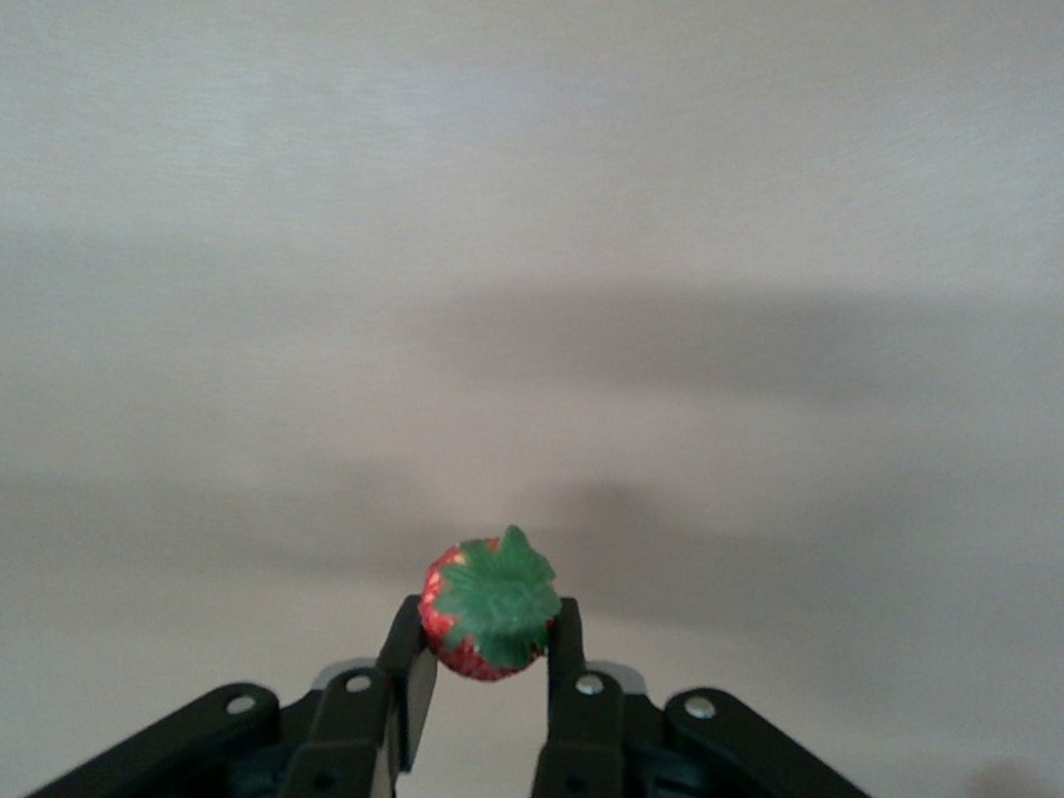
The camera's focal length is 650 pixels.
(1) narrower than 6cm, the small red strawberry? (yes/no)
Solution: Yes
